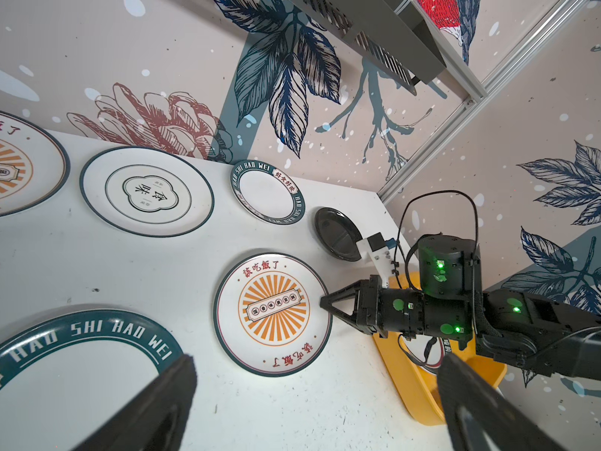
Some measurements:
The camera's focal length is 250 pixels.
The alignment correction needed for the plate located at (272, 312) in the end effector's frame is 6.5cm to the left and 21.7cm down.
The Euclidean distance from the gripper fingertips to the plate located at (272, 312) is 33.0cm.
